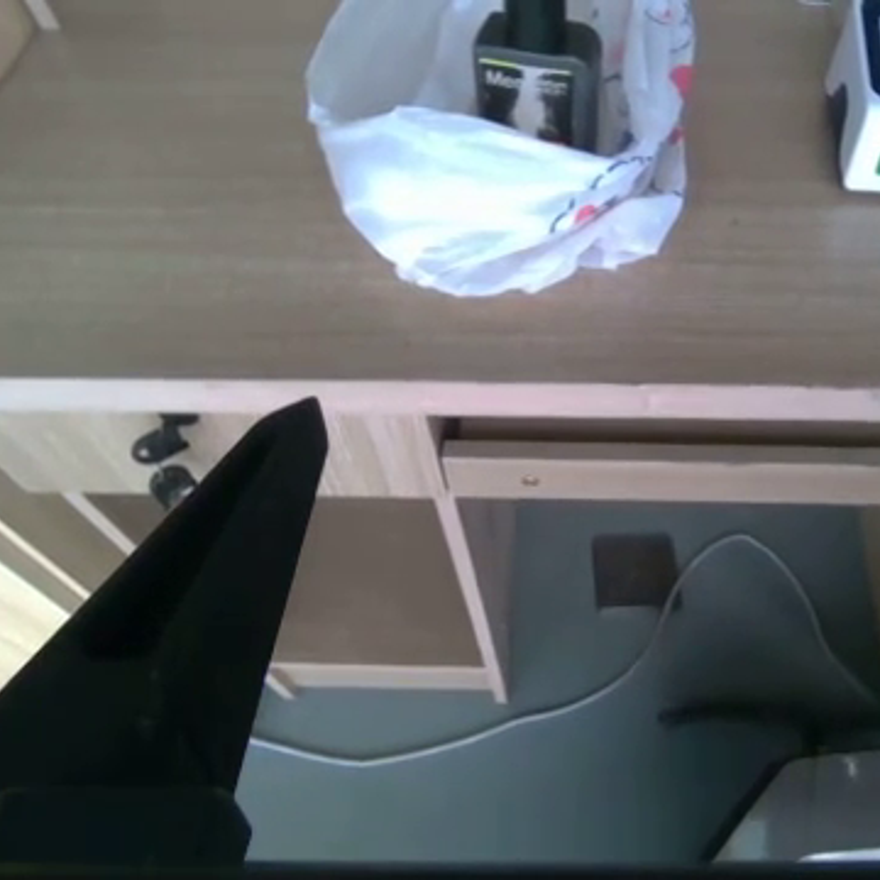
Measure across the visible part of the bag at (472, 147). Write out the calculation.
Real size ≈ 19.7 cm
Endpoints: (323, 147), (683, 147)
Size in pixels = 683 - 323 = 360 px
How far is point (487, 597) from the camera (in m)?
0.779
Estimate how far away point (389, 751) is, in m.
0.981
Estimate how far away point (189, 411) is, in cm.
44.7
